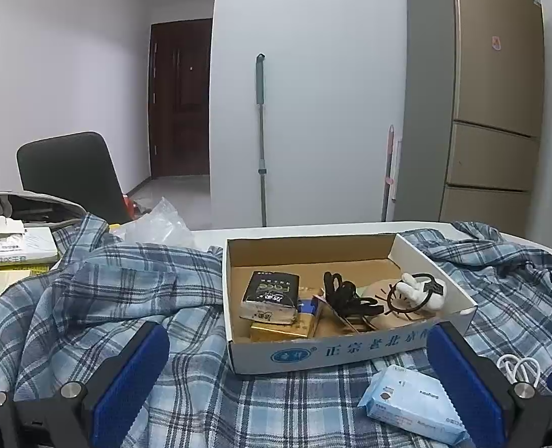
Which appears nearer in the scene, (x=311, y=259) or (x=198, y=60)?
(x=311, y=259)

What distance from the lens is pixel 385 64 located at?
1.32 meters

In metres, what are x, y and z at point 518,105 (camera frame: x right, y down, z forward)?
(0.984, -0.504, 0.913)

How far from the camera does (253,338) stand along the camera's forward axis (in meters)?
0.27

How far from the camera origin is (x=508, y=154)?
3.261 feet

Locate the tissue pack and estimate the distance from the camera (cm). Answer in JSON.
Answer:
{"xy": [415, 404], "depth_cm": 17.0}

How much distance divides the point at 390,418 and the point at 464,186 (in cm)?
112.5

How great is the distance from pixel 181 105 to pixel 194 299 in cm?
397.7

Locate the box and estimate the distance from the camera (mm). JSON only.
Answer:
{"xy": [328, 349], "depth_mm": 232}

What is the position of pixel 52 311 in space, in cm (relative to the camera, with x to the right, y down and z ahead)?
(-20.5, 7.6, 21.9)

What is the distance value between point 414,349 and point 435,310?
0.04m

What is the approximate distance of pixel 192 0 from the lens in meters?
3.21

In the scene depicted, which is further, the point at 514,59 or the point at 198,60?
the point at 198,60

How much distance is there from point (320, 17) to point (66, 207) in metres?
1.35

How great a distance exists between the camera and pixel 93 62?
214.7 cm

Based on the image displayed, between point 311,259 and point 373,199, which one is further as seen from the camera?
point 373,199

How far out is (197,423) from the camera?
0.18 metres

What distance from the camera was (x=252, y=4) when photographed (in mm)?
1192

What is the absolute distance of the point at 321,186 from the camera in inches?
59.83
